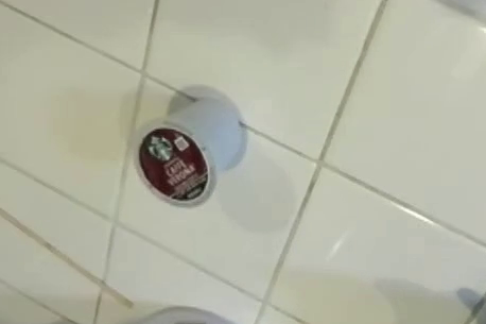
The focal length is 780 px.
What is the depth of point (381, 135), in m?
0.40
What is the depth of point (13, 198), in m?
0.53
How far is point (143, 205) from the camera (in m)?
0.48
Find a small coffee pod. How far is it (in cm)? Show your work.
Position in the image: (189, 143)
Edge pixels: (150, 187), (233, 104)
Apparent span = √((233 - 150)² + (187 - 104)²) = 117 px
Real span ≈ 6.4 cm
Distance = focal length × real span / apparent span = 780 × 6.4 / 117 = 42.7 cm
